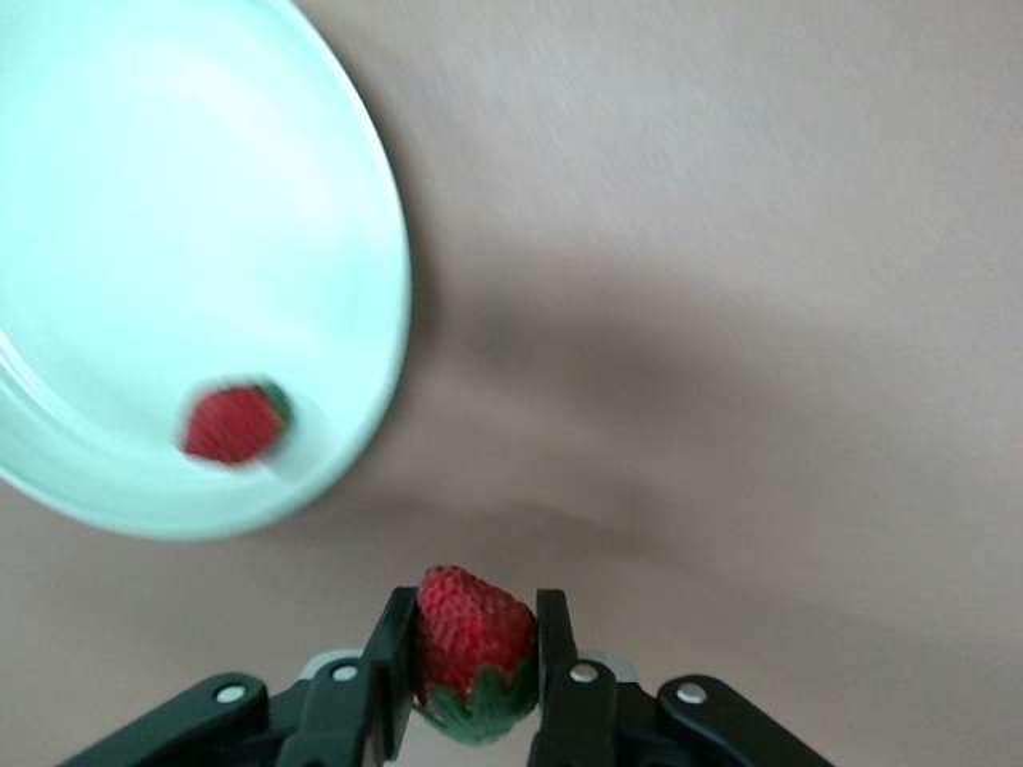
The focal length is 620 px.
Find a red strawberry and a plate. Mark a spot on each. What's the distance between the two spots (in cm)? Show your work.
Red strawberry: pixel (235, 422), depth ≈ 21.2 cm
Plate: pixel (203, 224), depth ≈ 21.5 cm
Difference across the image ≈ 7.0 cm
Depth difference = 21.5 - 21.2 = 0.3 cm
Straight-line distance = √(difference across the image² + depth difference²) = √(7.0² + 0.3²) = 7.0 cm
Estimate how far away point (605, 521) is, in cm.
23.0
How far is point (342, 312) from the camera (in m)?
0.211
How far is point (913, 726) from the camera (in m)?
0.238
